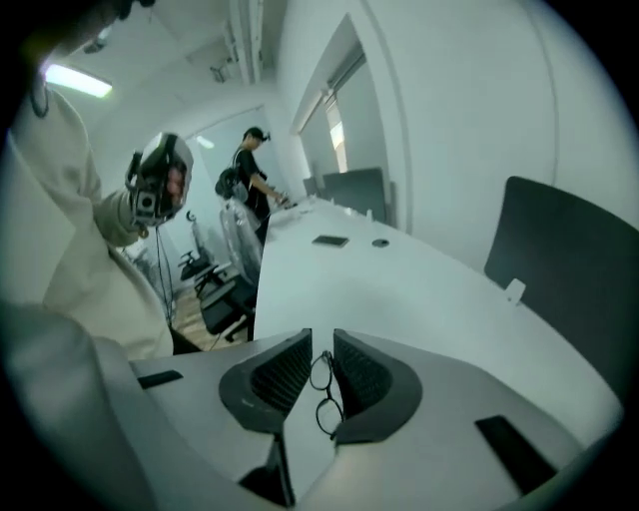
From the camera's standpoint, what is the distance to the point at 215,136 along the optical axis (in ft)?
5.142

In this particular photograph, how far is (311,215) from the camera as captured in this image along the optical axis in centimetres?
110.9

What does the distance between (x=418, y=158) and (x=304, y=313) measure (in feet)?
2.087

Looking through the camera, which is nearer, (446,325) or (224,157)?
(446,325)

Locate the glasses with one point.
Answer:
(325, 386)

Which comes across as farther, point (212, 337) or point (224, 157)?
point (224, 157)

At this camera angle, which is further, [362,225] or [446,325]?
[362,225]

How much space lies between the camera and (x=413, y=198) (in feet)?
1.750

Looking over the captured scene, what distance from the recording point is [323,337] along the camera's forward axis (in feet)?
0.974

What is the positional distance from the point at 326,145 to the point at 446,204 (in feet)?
4.666

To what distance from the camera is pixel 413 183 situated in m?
0.501

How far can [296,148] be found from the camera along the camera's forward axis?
6.800 ft

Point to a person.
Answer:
(250, 165)

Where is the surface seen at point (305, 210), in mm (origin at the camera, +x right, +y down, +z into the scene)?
(-153, -399, 1290)

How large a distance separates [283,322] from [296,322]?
3.6 cm

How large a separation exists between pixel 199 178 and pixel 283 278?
95.43 inches

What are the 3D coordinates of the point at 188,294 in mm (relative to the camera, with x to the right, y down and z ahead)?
(-2121, 630, 1869)

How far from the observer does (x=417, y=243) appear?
483 mm

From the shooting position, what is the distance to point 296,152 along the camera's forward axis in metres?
2.102
